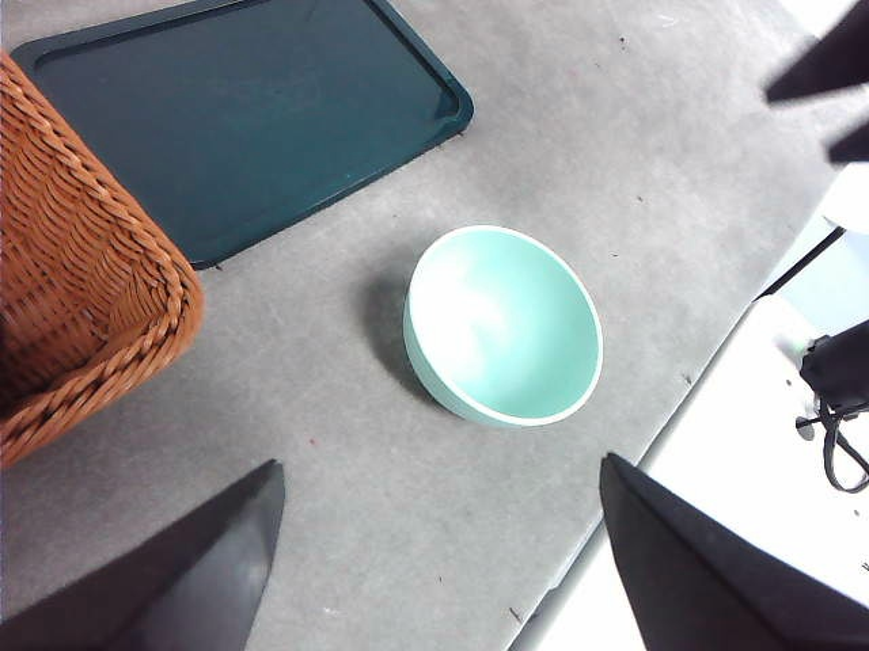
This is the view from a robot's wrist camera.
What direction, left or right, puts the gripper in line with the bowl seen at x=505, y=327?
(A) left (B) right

(B) right

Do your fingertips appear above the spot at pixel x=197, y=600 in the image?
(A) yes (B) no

(A) yes

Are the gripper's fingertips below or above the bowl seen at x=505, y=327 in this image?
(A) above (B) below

(B) below

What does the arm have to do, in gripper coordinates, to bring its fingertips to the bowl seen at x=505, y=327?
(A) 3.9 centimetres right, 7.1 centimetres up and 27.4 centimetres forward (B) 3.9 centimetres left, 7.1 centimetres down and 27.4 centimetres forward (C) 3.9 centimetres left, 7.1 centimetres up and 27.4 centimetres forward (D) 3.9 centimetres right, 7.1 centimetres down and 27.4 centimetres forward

(D) 3.9 centimetres right, 7.1 centimetres down and 27.4 centimetres forward

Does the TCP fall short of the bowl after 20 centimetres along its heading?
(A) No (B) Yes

(B) Yes

